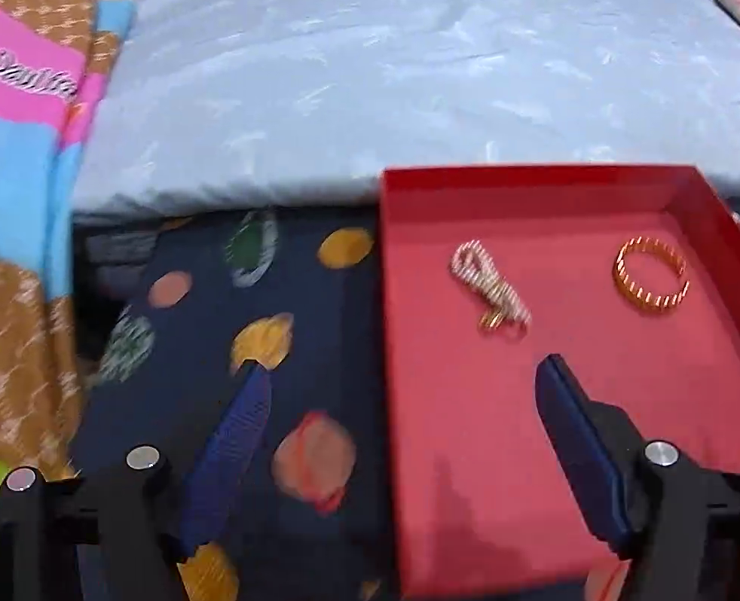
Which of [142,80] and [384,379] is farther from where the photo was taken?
[142,80]

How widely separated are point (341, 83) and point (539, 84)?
184 mm

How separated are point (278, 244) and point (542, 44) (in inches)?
14.70

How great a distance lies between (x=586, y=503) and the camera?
75 millimetres

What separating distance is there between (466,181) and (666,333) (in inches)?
6.53

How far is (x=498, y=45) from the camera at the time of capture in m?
0.427

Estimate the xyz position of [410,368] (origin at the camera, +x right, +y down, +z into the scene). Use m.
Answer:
(0.022, 0.038, 0.253)

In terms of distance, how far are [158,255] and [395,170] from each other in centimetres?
18.8

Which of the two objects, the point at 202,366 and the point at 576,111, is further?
the point at 576,111

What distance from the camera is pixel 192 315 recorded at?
0.944ft

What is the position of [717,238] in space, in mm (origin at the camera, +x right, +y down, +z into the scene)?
(246, -36, 260)

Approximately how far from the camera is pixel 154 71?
16.33 inches

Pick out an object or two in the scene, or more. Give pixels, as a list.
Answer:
- pearl bracelet (488, 285)

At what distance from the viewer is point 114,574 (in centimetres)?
5.1

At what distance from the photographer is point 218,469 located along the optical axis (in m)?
0.084

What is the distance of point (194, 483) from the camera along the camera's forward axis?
0.242 ft

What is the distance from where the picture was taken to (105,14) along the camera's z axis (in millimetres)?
469

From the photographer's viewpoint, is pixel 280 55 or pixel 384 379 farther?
pixel 280 55
